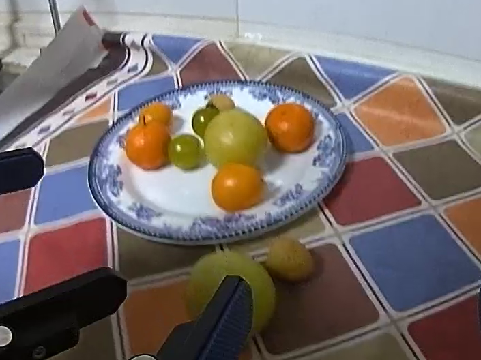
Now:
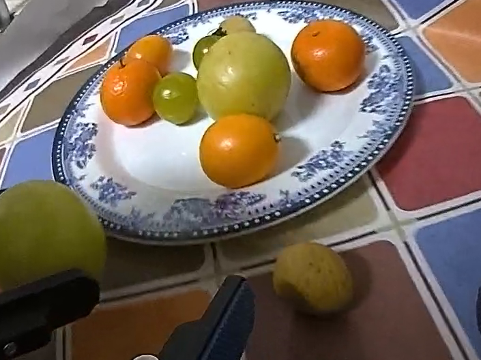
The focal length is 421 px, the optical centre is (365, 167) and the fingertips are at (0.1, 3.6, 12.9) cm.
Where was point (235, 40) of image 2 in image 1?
[234, 116]
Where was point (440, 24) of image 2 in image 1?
[366, 104]
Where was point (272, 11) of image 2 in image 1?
[244, 90]
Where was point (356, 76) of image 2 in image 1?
[309, 141]
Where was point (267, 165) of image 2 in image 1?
[256, 197]
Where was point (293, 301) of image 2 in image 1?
[279, 274]
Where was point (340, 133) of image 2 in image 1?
[300, 179]
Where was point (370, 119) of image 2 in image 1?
[319, 170]
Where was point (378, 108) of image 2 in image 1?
[324, 163]
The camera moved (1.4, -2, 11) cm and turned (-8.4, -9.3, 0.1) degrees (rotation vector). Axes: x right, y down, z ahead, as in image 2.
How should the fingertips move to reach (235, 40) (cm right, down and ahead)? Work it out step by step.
In image 1: (234, 116)
Lens distortion: significant, but it mostly cancels in the depth
Corrected for the turn = (234, 116) rotated by (8.4, 9.3, -0.1) degrees = (303, 55)
Disparity in x = 303 - 235 = 68 px
Pixels from centre = 303 - 365 = -62 px
Depth = (focal length · move right - pixels from centre · move ahead) / disparity = (421 · 1.4 - (-62) · 11) / 68 = (589.4 - (-682)) / 68 = 1271.4 / 68 = 18.7 cm
Right of the camera ≈ -6.2 cm
Down from the camera ≈ -6.0 cm
From the fingertips = (right, down, depth) - fingertips = (-6.2, -6.0, 18.7) - (0.1, 3.6, 12.9) = (-6.3, -9.6, 5.8) cm
Between the fingers? no
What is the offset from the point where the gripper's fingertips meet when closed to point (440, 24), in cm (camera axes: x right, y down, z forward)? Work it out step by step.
In image 1: (366, 104)
Lens distortion: too large to triangulate
Depth by eye ≈ 27.7 cm
Right of the camera ≈ 5.2 cm
Down from the camera ≈ -9.9 cm
From the fingertips = (right, down, depth) - fingertips = (5.2, -9.9, 27.7) - (0.1, 3.6, 12.9) = (5.1, -13.5, 14.8) cm
Between the fingers? no
